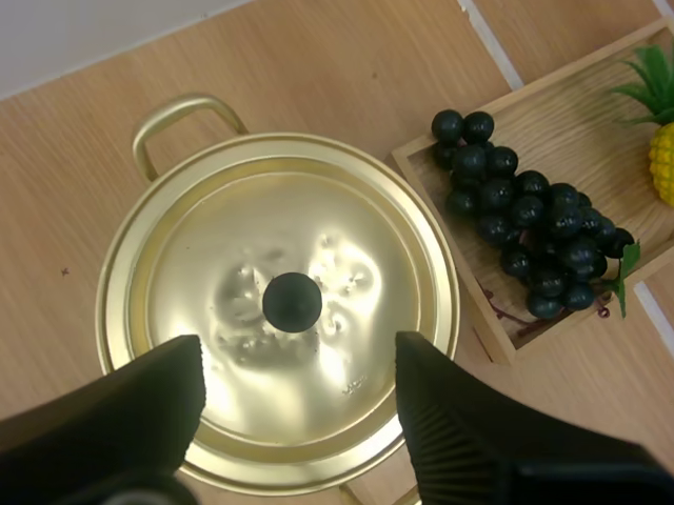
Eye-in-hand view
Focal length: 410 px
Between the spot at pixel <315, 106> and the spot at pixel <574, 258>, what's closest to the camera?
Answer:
The spot at pixel <574, 258>
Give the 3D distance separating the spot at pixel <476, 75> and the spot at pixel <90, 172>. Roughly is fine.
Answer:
28 cm
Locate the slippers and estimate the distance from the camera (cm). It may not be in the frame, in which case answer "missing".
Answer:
missing
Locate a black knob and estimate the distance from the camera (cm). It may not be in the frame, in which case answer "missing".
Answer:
<291, 301>, 17 cm
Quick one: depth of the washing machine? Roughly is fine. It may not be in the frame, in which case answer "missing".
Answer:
missing
